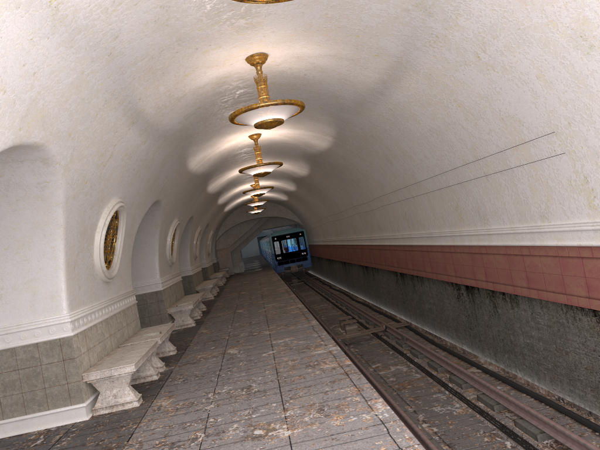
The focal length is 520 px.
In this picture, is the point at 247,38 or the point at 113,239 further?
the point at 113,239

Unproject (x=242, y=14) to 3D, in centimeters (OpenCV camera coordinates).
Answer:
(-60, -220, 542)

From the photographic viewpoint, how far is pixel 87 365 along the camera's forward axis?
6.25 m

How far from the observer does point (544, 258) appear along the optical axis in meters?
6.19

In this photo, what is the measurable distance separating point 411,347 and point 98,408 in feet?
21.0

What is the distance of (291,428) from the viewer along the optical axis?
4477 mm

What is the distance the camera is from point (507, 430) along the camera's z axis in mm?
6122

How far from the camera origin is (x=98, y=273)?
7.24m

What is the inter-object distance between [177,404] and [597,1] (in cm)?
550

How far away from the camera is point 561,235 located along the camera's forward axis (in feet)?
18.8

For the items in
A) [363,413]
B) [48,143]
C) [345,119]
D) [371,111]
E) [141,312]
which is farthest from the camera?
[141,312]

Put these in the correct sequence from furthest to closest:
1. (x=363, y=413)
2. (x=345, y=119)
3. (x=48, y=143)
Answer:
(x=345, y=119) > (x=48, y=143) > (x=363, y=413)

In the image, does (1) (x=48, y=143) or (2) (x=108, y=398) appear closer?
(1) (x=48, y=143)

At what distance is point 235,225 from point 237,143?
19.3 meters

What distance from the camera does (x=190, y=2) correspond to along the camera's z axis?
478 centimetres

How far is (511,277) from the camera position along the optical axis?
7.07 m

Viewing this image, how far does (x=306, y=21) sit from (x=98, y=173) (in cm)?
310

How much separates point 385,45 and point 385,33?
28cm

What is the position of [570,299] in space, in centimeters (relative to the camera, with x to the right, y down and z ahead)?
(303, 83, 581)

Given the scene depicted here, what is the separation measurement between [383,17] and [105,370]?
503cm

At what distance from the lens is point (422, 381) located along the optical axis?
8.66 metres

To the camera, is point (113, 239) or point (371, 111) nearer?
point (113, 239)

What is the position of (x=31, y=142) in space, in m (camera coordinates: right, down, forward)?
(-2.32, -0.72, 4.50)
